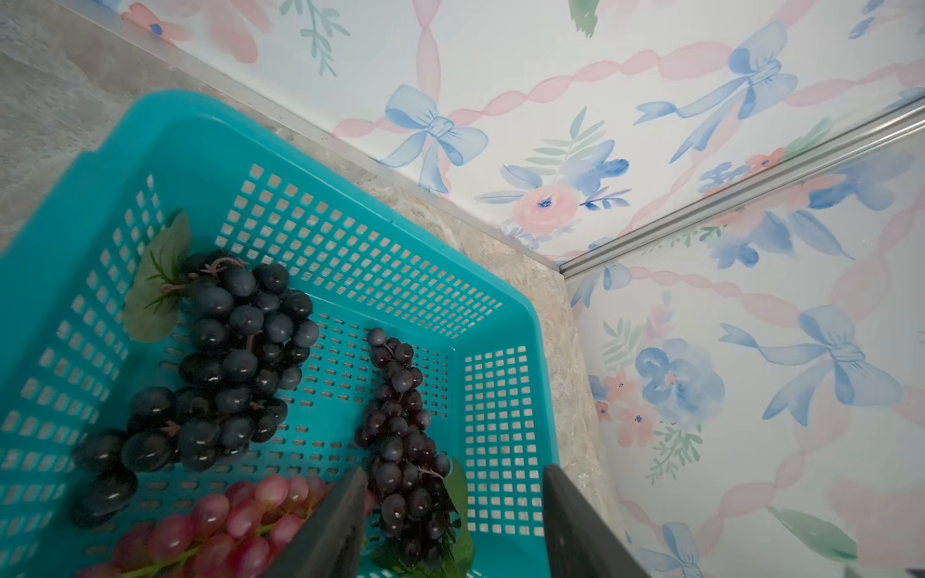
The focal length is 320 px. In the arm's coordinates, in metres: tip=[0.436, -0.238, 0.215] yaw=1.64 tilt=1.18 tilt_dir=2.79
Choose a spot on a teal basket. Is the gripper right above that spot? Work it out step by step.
Teal basket: pixel (184, 155)
Where the gripper would land: (264, 490)
Error right in the image: about -0.100 m
Error up in the image: about 0.147 m
Image right, in the arm's axes = (cos(yaw), sin(yaw)) = (cos(1.64), sin(1.64)) = (-0.069, 0.998)
Image up, in the arm's axes = (-sin(yaw), cos(yaw)) = (-0.998, -0.069)
Move = error right * image right + error up * image up = -0.100 * (-0.069, 0.998) + 0.147 * (-0.998, -0.069) = (-0.140, -0.110) m
New position = tip + move = (0.436, -0.238) + (-0.140, -0.110) = (0.296, -0.348) m
Distance to move = sqrt((-0.140)^2 + (-0.110)^2) = 0.178 m
Lined up (within 0.02 m)? 0.178 >= 0.02, so no
